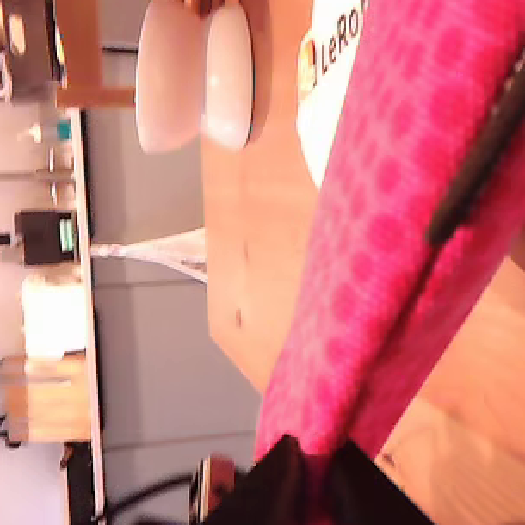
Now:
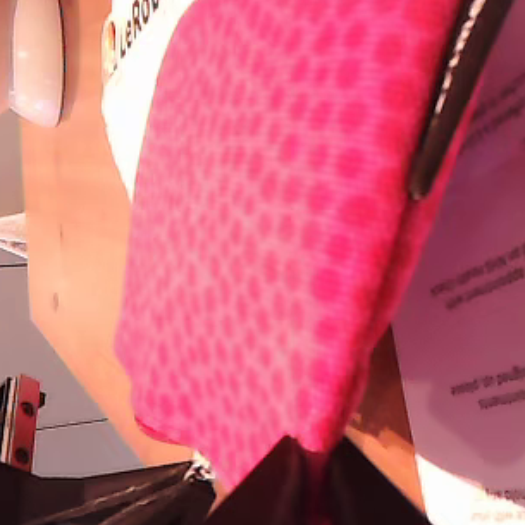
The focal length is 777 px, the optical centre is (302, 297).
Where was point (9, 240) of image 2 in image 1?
[181, 258]
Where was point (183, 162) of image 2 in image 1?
hidden
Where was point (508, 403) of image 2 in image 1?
out of view
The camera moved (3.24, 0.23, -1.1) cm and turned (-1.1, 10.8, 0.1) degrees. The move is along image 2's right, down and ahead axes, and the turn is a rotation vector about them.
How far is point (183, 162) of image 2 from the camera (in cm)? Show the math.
In image 1: hidden, so can't triangulate
Depth by eye ≈ 19.3 cm
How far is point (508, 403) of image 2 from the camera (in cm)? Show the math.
In image 1: out of view, so can't triangulate
Depth by eye ≈ 17.5 cm
